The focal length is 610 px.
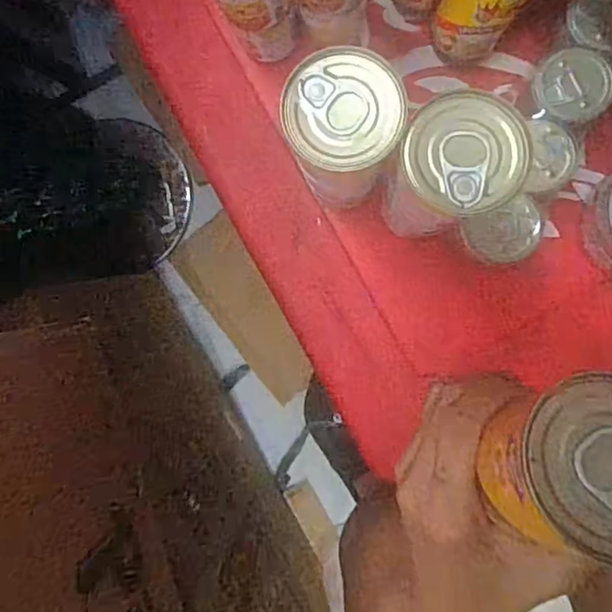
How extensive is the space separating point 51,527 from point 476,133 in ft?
1.20

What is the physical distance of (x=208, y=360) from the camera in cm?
102.8

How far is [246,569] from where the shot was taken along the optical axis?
29.37 inches

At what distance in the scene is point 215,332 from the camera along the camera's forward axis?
1.02 metres

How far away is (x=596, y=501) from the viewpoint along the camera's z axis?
193mm

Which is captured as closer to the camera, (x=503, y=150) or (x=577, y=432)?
(x=577, y=432)

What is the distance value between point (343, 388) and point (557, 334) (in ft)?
0.56

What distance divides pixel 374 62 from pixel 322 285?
27.3 cm

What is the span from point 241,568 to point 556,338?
0.45 m

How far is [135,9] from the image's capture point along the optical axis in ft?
1.51

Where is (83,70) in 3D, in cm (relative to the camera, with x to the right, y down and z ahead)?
(-35.2, -37.4, 90.9)

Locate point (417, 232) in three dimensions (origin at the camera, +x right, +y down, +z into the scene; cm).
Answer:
(8.8, -6.1, 48.5)

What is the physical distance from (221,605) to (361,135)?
56.6 cm

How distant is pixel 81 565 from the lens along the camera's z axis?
17.40 inches

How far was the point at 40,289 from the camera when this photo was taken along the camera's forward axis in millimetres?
634

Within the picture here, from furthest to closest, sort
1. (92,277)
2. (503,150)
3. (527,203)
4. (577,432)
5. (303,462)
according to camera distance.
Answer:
1. (303,462)
2. (92,277)
3. (527,203)
4. (503,150)
5. (577,432)

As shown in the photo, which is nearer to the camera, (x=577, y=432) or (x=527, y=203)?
(x=577, y=432)

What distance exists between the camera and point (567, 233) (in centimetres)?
48.0

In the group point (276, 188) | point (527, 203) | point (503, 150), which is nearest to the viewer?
point (503, 150)

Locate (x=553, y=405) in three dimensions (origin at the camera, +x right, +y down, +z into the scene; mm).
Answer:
(76, 29, 200)

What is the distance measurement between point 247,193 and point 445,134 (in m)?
0.27

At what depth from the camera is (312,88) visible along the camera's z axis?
0.25 metres
